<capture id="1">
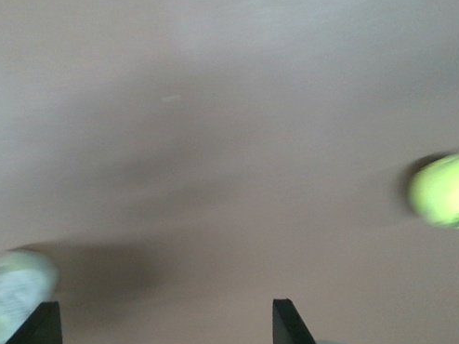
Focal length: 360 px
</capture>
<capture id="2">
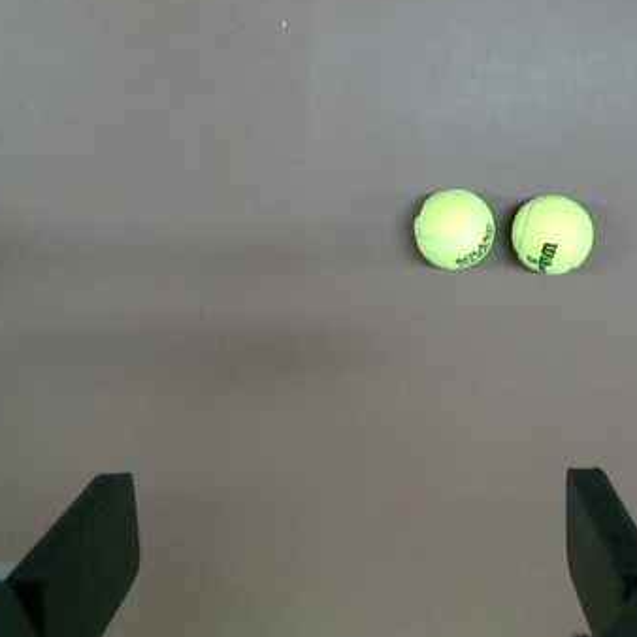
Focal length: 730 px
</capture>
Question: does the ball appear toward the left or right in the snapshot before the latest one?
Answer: Right.

